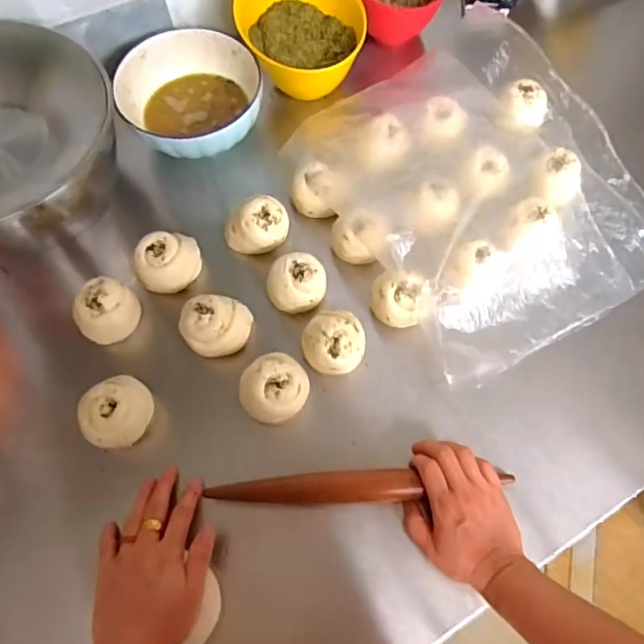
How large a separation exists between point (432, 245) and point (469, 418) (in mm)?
202

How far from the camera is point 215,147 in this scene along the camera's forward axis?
2.223 ft

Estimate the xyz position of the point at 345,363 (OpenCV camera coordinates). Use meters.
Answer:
(0.027, 0.043, 0.583)

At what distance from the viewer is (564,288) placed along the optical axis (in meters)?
0.63

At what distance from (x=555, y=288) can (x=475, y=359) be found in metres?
0.14

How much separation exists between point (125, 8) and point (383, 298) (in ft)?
1.70

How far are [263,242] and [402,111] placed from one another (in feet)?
0.83

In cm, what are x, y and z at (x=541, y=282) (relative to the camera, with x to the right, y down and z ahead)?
(25.9, -4.7, 62.5)

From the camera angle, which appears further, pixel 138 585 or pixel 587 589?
pixel 587 589

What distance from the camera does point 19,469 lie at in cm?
74.7

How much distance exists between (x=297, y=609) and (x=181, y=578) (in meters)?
0.56

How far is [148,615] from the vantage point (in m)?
0.47

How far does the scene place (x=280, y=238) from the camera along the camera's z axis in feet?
2.17

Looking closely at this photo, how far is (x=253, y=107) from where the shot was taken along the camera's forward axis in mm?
674

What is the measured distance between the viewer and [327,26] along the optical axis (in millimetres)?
739

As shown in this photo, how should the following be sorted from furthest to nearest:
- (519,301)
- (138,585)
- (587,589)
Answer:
(587,589) > (519,301) > (138,585)

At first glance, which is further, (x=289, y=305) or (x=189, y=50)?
(x=189, y=50)

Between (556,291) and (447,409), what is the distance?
0.19m

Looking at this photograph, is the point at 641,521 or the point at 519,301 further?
the point at 641,521

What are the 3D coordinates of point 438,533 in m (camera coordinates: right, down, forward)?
(0.111, 0.199, 0.515)

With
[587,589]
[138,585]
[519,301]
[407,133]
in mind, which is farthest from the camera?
[587,589]

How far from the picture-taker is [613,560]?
1.22m

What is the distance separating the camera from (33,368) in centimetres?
76.7
